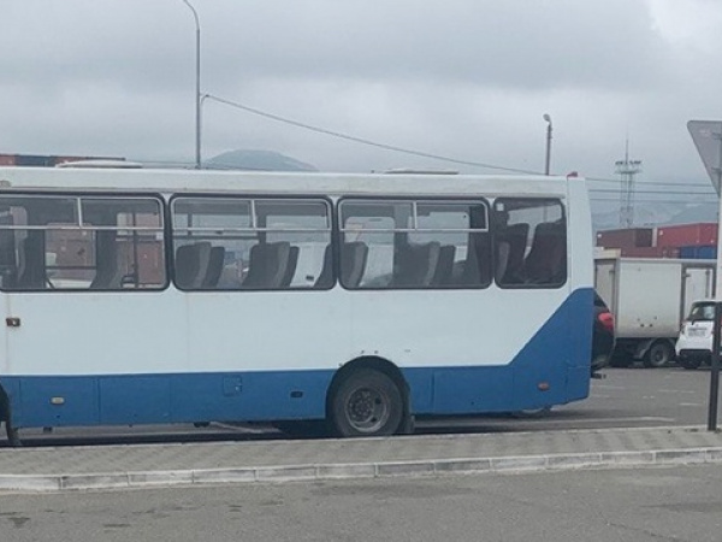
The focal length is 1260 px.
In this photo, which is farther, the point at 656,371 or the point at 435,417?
the point at 656,371

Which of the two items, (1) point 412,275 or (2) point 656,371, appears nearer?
(1) point 412,275

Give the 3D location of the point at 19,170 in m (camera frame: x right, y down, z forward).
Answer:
(-3.56, -1.05, 13.13)

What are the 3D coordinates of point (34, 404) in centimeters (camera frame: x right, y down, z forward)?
(-337, 137, 1300)

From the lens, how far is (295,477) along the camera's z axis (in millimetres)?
11579

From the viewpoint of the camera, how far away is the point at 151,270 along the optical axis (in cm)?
1354

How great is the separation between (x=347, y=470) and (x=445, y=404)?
9.82 ft

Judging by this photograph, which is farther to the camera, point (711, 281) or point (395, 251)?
point (711, 281)

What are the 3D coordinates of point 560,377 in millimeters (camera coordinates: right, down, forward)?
(2351, 1257, 14947)

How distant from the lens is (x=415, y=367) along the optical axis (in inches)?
566

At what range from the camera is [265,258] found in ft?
45.6

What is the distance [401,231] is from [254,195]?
178cm

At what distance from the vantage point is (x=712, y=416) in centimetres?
1458

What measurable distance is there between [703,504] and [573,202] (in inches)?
206

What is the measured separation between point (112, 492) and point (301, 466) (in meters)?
1.79

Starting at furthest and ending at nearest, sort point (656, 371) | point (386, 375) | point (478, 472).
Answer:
point (656, 371), point (386, 375), point (478, 472)

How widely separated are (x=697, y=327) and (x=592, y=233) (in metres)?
16.9

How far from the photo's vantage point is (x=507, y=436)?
1398cm

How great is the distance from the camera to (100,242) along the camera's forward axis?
523 inches

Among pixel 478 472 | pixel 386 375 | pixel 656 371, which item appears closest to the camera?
pixel 478 472

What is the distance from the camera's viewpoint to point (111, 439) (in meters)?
15.3

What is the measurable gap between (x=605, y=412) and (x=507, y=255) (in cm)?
477

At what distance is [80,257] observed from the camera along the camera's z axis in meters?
13.3
